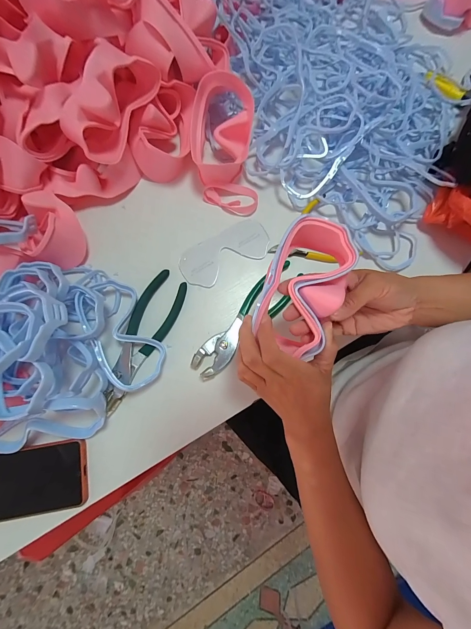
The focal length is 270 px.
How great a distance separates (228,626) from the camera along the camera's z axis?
38.13 inches

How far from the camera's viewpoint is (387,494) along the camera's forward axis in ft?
0.741

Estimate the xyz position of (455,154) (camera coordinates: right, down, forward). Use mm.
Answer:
(327, -237, 405)

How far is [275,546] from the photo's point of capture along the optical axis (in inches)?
39.70

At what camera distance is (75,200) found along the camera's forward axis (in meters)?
0.400

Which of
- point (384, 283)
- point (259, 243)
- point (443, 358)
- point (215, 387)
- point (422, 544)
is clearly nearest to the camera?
point (422, 544)

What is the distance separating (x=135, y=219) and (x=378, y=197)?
376 millimetres

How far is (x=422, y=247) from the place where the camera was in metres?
0.420

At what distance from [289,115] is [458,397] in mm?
453

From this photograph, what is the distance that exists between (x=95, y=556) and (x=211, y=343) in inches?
45.20

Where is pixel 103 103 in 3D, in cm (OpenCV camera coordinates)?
(-15.8, -25.3, 32.8)

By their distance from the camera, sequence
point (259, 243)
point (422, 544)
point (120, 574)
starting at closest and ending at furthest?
point (422, 544) → point (259, 243) → point (120, 574)

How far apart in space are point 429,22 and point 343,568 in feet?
2.823

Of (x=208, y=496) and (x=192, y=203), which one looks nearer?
(x=192, y=203)

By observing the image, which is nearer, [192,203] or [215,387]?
[215,387]

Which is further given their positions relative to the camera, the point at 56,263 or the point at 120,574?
the point at 120,574

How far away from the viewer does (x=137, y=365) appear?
36.7cm

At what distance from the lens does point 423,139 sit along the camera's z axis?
1.451 feet

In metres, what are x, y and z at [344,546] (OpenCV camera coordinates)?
(0.105, 0.224, 0.263)

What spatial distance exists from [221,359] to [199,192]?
0.862ft

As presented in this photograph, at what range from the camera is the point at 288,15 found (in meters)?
0.462

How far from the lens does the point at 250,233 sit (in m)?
0.415
